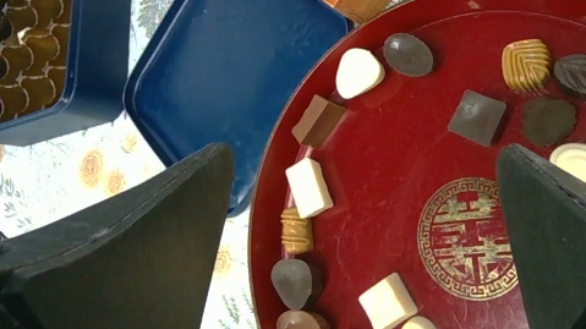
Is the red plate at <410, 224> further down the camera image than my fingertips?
Yes

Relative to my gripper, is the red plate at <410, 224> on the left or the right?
Right

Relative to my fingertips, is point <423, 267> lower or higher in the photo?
Lower

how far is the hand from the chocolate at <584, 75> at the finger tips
7.2 inches

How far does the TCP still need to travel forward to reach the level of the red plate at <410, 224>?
2.6 inches

